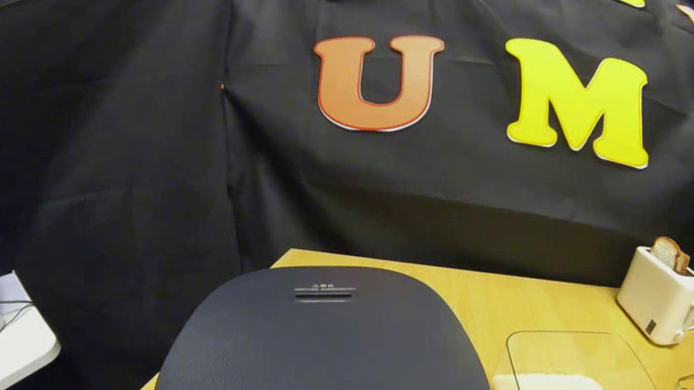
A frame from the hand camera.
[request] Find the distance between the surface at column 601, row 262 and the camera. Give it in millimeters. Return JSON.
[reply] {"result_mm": 551}
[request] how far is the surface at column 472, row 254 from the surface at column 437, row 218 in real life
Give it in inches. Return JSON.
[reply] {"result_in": 5.0}
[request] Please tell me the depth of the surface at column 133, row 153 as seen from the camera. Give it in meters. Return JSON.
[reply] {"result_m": 0.658}
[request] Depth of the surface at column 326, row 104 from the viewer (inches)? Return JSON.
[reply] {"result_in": 28.7}
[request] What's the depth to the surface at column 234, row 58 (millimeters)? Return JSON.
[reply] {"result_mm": 780}
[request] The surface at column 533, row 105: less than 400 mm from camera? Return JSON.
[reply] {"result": false}
